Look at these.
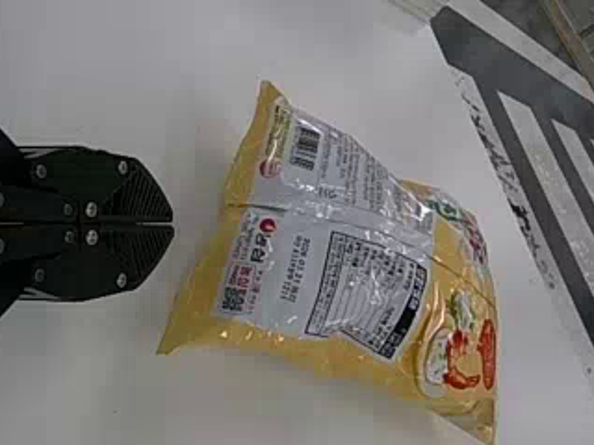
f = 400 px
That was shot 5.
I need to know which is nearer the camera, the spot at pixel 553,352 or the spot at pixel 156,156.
the spot at pixel 156,156

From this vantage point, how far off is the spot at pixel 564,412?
40.1 cm

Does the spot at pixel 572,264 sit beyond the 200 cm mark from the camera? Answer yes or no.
yes

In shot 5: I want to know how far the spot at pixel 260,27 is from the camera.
39.4 cm

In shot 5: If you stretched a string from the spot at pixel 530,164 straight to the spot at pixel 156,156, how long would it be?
312.3 cm

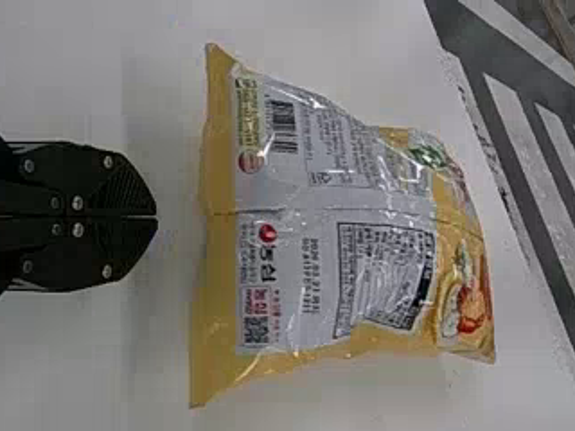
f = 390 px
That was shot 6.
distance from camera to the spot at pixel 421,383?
28.9 cm

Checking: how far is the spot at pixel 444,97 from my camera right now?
51.9 cm

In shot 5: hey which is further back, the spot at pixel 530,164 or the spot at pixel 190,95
the spot at pixel 530,164

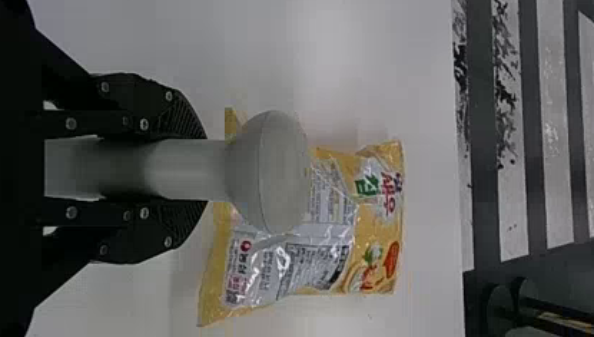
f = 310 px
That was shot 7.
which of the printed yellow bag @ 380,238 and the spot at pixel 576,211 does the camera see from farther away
the spot at pixel 576,211

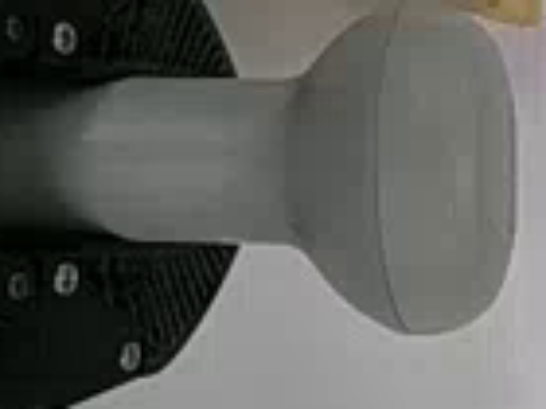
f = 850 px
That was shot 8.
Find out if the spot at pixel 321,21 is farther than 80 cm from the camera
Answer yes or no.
no

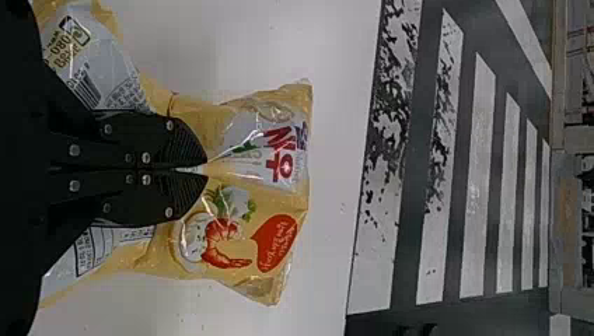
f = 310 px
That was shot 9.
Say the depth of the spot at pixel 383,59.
182.7 cm

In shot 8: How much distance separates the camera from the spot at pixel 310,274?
32.5 cm

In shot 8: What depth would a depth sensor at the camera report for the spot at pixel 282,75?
32.4 cm

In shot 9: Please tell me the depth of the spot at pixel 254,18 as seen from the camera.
33.9 cm

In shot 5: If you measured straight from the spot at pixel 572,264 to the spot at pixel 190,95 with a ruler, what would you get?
289.7 cm

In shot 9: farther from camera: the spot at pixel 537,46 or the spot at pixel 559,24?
the spot at pixel 559,24

